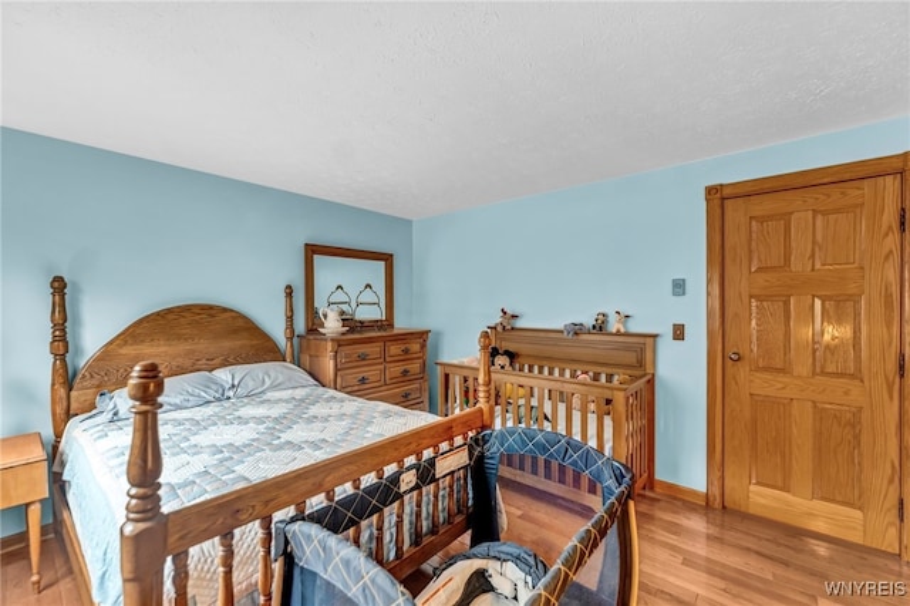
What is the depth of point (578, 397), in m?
3.03
